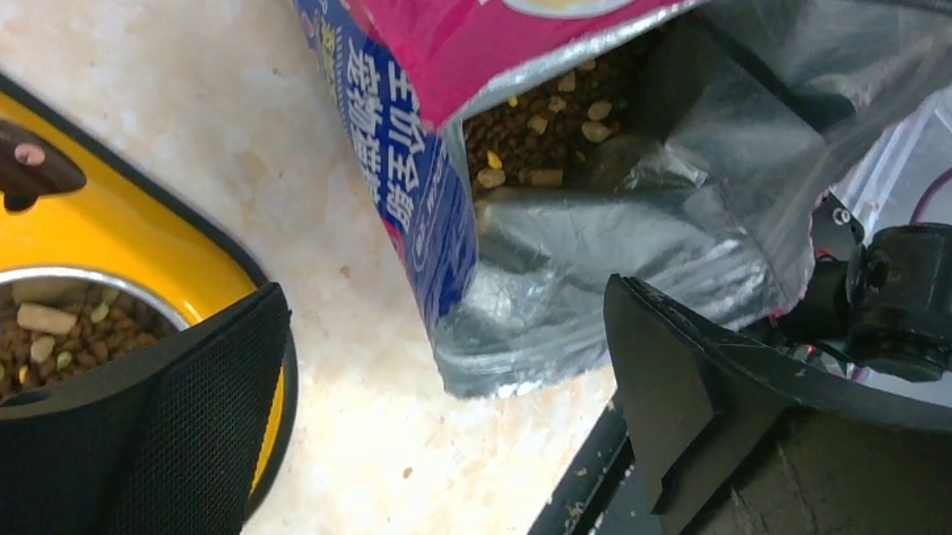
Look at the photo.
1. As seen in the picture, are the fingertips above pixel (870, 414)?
Yes.
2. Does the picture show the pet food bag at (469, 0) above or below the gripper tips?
Above.
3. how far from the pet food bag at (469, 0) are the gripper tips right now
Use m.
0.081 meters.
